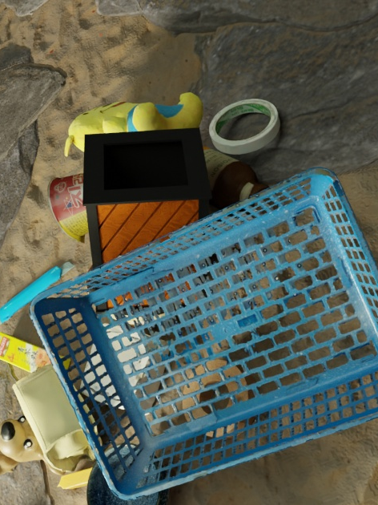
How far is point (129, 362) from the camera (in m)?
0.926
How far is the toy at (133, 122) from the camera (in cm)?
105.9
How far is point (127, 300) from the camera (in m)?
0.950
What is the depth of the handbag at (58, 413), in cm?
100.0
